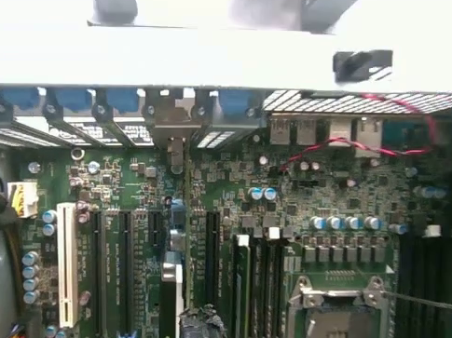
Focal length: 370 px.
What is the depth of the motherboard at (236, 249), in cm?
27.0
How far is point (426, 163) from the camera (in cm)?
26.6
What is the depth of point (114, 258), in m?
0.264
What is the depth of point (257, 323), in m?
0.269
